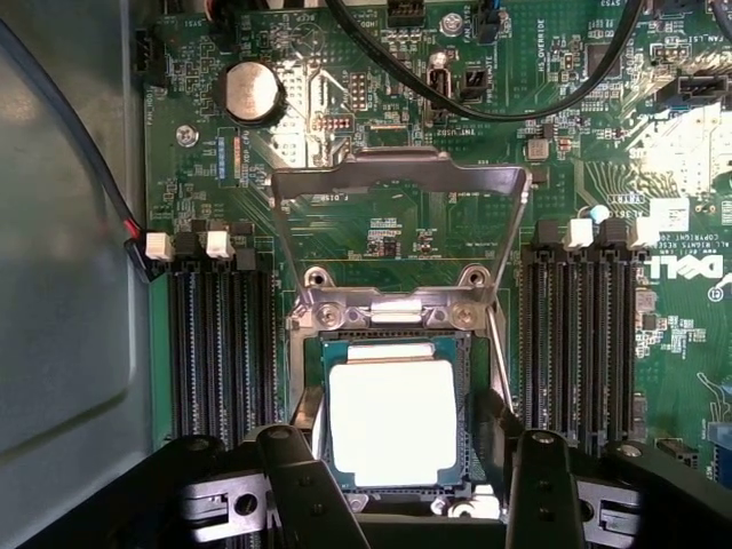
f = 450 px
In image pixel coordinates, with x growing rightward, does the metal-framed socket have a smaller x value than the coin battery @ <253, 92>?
no
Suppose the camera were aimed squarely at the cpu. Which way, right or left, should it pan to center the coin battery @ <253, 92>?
left
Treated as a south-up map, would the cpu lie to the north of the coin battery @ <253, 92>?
yes
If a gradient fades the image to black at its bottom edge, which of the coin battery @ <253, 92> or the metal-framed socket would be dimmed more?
the metal-framed socket
